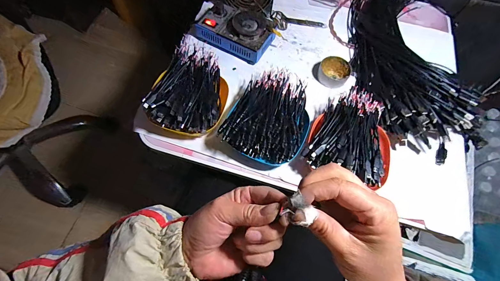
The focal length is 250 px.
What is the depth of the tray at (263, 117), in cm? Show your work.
Endpoints: (297, 76), (245, 156)
Real size ≈ 17.0 cm
Size in pixels = √((297 − 245)² + (156 − 76)²) = 95 px
Distance = focal length × real size ÷ size in pixels = 250 × 17.0 ÷ 95 = 44.7 cm
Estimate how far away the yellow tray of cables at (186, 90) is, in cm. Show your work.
Endpoints: (212, 51), (163, 128)
Real size ≈ 16.8 cm
Size in pixels = √((212 − 163)² + (128 − 51)²) = 91 px
Distance = focal length × real size ÷ size in pixels = 250 × 16.8 ÷ 91 = 46.2 cm
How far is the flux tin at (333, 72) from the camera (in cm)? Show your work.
Endpoints: (316, 72), (351, 72)
Real size ≈ 7.2 cm
Size in pixels = 351 − 316 = 35 px
Distance = focal length × real size ÷ size in pixels = 250 × 7.2 ÷ 35 = 51.4 cm
